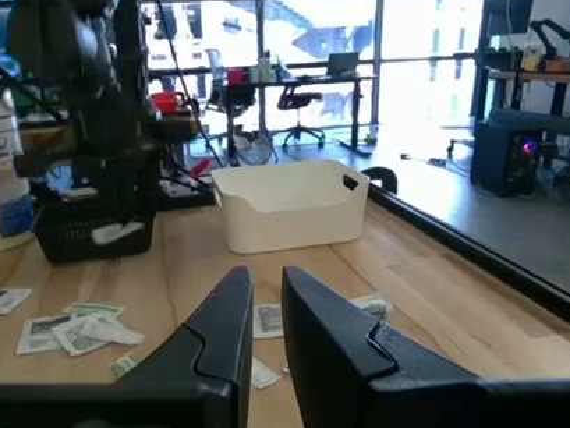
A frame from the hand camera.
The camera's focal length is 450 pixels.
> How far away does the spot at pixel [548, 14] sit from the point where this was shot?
Looks like 365.6 centimeters.
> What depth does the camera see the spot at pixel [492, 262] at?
It's about 52.4 centimeters away.
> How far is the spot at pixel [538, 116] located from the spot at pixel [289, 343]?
349.0 centimeters
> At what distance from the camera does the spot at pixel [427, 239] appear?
The camera is 61.4 centimeters from the spot at pixel [427, 239].
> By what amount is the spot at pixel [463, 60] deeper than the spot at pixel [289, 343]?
About 422.3 centimeters.
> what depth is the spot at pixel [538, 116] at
It's about 312.0 centimeters away.
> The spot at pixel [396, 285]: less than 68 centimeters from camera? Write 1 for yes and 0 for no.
1
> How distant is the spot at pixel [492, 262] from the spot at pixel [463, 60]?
Just about 429.3 centimeters.
